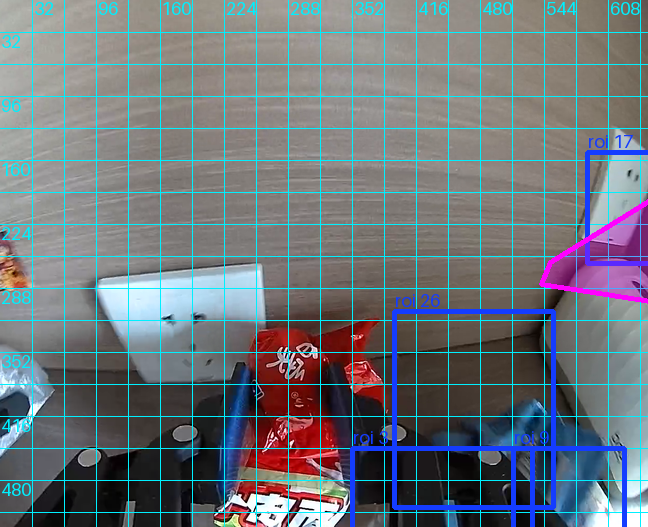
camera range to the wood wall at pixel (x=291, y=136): 0.115 m
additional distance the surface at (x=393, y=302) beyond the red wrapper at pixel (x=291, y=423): 0.061 m
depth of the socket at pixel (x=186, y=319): 0.147 m
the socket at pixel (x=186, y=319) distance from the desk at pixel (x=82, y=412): 0.112 m
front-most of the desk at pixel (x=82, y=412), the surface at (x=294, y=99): the surface at (x=294, y=99)
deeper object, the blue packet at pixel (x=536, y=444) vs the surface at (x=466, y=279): the surface at (x=466, y=279)
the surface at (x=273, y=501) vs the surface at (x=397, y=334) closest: the surface at (x=273, y=501)
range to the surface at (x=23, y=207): 0.101 m
